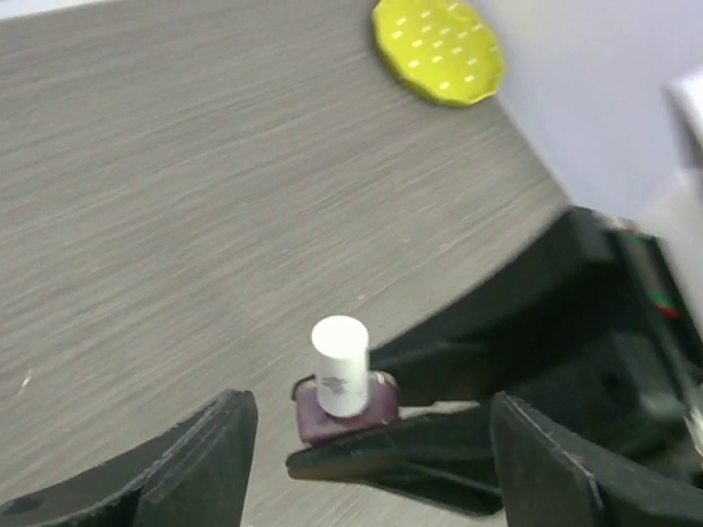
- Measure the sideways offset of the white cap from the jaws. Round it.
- left 0.01 metres
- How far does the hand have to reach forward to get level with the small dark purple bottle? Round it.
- 0.01 metres
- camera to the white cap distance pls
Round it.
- 0.15 metres
